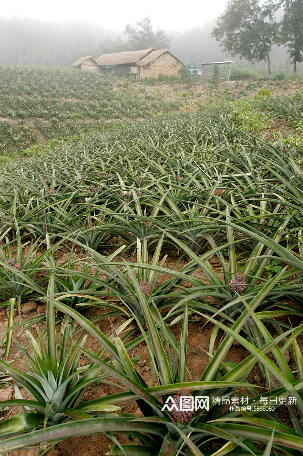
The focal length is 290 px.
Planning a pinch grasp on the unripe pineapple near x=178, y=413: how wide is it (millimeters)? 74 mm
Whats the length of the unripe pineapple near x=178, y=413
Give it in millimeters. 111 mm
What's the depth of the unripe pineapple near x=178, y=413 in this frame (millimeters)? 879 mm
